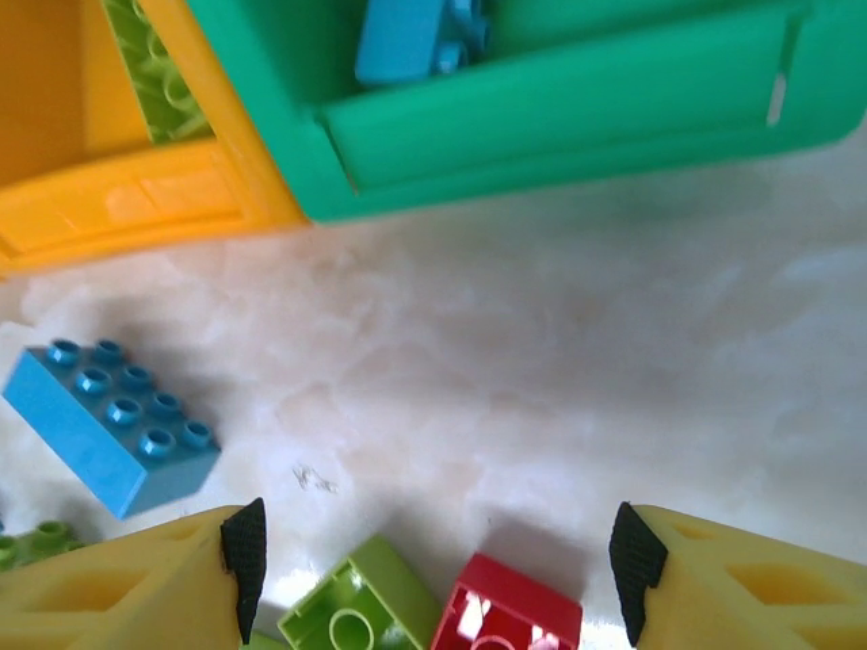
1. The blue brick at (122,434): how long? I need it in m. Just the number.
0.068
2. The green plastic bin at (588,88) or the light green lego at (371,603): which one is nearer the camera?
green plastic bin
